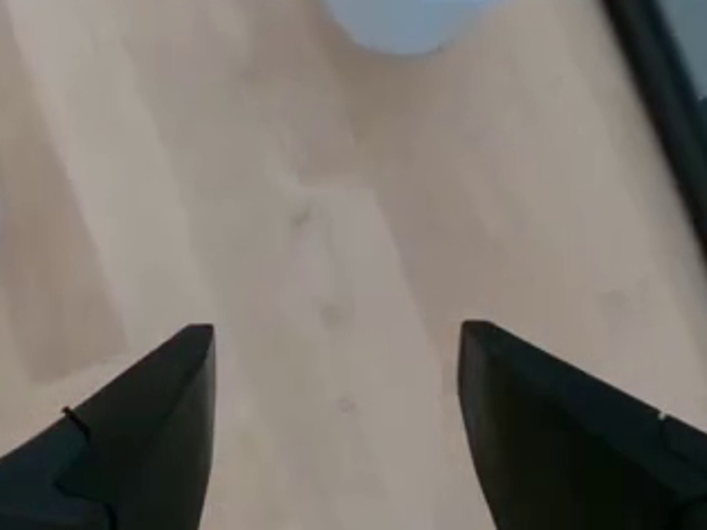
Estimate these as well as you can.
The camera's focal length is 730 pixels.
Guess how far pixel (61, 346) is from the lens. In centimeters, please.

33.2 centimeters

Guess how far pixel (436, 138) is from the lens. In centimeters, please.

38.2 centimeters

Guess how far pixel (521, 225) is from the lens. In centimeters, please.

39.1 centimeters

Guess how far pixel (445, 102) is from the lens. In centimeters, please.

38.5 centimeters

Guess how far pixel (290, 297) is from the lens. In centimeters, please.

35.9 centimeters

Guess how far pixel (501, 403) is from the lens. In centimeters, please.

9.2 centimeters

